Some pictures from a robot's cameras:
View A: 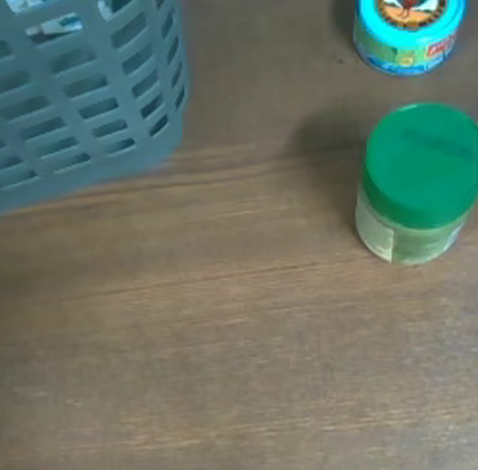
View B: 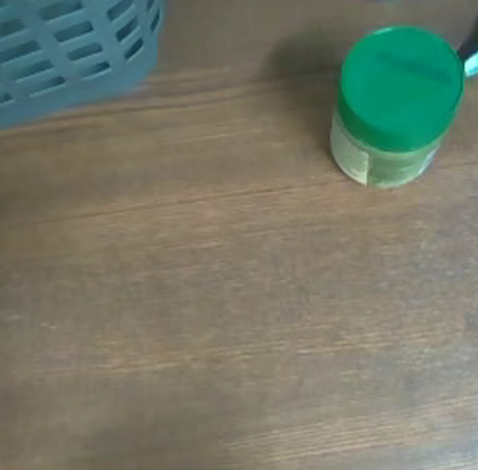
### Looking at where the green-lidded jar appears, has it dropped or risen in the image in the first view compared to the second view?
Dropped

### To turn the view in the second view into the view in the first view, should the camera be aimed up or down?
Up

